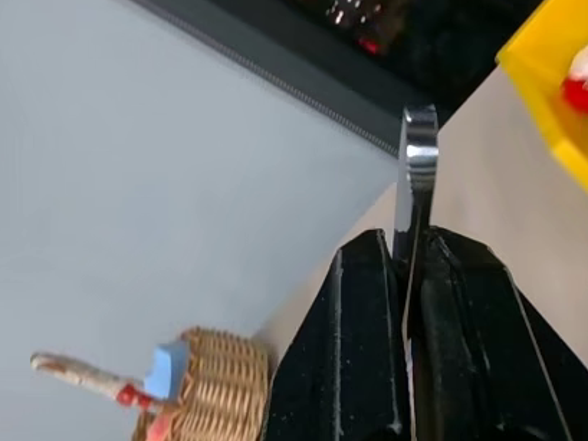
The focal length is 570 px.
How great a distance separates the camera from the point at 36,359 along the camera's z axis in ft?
2.053

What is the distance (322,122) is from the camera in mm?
799

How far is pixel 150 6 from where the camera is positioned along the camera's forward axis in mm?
746

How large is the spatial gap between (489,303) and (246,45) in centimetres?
75.2

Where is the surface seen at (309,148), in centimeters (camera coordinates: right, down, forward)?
(2.4, -10.4, 82.4)

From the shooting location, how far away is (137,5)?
745 mm

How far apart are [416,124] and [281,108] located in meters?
0.741

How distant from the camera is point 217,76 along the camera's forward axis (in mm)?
783

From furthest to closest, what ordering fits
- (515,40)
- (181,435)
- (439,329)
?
(181,435) > (515,40) > (439,329)

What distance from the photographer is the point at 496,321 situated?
6.6cm

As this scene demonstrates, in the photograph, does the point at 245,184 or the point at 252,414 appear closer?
the point at 252,414

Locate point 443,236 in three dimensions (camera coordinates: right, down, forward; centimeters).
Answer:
(2.3, 0.2, 8.5)

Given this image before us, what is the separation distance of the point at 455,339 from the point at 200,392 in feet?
1.923

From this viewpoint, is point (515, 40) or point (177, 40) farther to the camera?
point (177, 40)

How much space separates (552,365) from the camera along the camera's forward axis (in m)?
0.063

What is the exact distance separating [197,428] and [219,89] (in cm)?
43.8

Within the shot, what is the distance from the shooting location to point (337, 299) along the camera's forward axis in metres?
0.074

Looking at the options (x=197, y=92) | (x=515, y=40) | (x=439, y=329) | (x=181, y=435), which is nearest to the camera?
(x=439, y=329)

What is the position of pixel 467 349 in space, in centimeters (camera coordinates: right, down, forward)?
(2.0, 1.5, 6.5)

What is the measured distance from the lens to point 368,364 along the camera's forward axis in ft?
0.205

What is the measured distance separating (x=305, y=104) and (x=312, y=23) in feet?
0.688

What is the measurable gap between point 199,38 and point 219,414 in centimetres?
46.8
